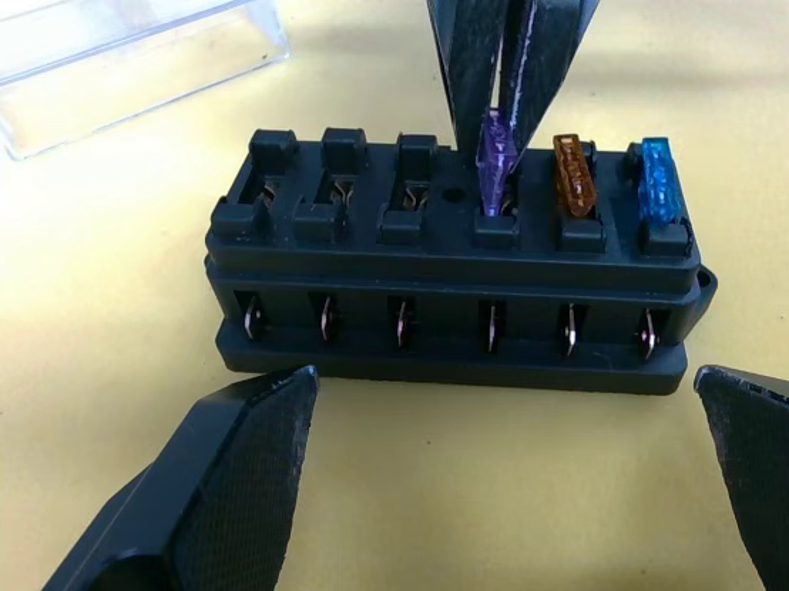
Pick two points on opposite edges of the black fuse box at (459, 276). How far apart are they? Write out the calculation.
Actual span ≈ 4.2 cm
Opposite edges: (454, 382), (466, 168)
Apparent span = √((466 - 454)² + (382 - 168)²) = 214 px
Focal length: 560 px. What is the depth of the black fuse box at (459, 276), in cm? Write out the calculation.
Distance = focal length × actual span / apparent span = 560 × 4.2 / 214 = 11.0 cm
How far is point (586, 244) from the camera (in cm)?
9.6
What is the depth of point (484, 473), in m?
0.107
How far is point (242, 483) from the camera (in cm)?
7.0
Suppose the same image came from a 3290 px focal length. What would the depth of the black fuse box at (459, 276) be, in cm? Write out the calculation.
Distance = focal length × actual span / apparent span = 3290 × 4.2 / 214 = 64.6 cm
